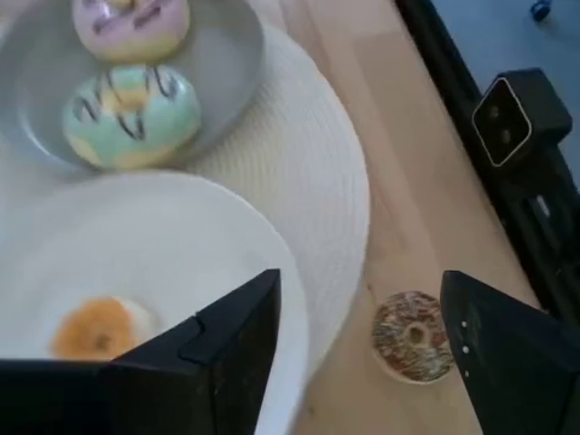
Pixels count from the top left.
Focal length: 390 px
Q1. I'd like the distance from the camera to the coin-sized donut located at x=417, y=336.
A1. 21.5cm

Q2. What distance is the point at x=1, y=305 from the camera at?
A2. 22.8cm

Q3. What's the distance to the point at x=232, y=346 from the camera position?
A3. 7.1cm

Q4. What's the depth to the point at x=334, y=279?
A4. 23.1cm

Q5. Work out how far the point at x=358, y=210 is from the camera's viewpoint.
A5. 24.7cm

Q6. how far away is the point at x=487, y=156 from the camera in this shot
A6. 24.5cm

